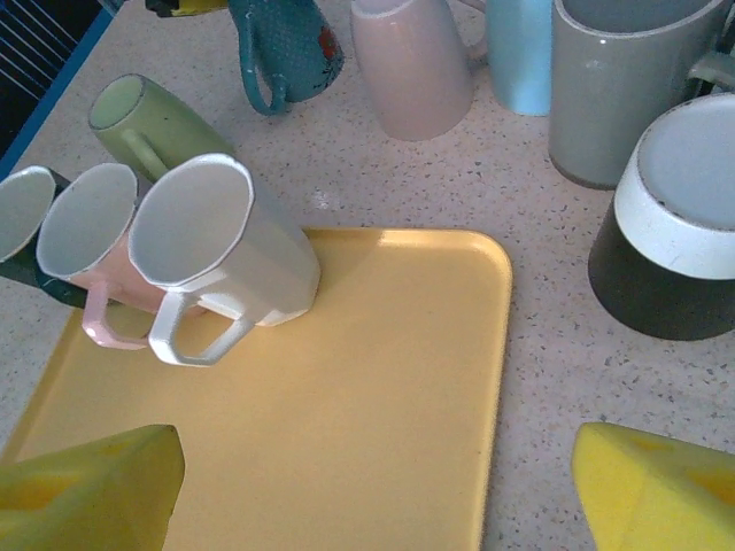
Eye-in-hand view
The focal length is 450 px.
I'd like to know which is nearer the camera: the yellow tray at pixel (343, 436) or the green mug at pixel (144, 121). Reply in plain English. When the yellow tray at pixel (343, 436) and the green mug at pixel (144, 121) are compared by distance to the camera, the closer is the yellow tray.
